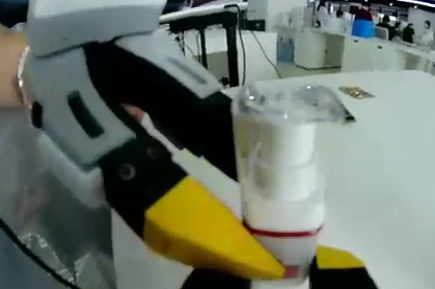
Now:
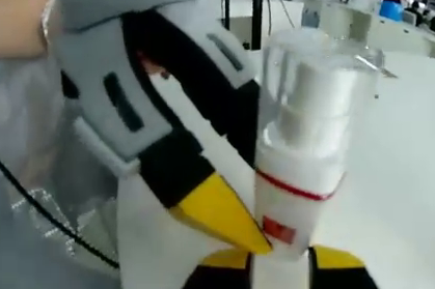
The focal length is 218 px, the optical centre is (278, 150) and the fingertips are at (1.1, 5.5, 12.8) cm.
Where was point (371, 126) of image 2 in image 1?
[351, 150]
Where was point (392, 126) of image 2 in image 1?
[373, 147]
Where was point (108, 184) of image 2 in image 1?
[99, 231]
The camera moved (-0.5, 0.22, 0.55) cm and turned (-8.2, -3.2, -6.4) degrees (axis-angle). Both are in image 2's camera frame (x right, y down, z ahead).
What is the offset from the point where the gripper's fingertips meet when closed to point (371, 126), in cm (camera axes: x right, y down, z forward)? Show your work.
Same point in image 1: (351, 150)
Lens distortion: small
Without the rotation = (351, 150) rotated by (8.2, 3.2, 6.4) degrees = (367, 127)
Parallax in x = 367 - 371 = -4 px, too small to triangulate
Depth by eye ≈ 23.9 cm
Right of the camera ≈ 10.9 cm
Down from the camera ≈ -2.8 cm
Offset = (right, down, depth) - fingertips = (10.9, -2.8, 23.9) - (1.1, 5.5, 12.8) = (9.8, -8.3, 11.1) cm
Would closing now pinch that exact spot? no
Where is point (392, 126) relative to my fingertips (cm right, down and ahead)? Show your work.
Same point in image 1: (373, 147)
Lens distortion: too large to triangulate
Depth by eye ≈ 24.4 cm
Right of the camera ≈ 14.3 cm
Down from the camera ≈ -3.0 cm
Offset = (right, down, depth) - fingertips = (14.3, -3.0, 24.4) - (1.1, 5.5, 12.8) = (13.2, -8.5, 11.6) cm
Would closing now pinch that exact spot? no
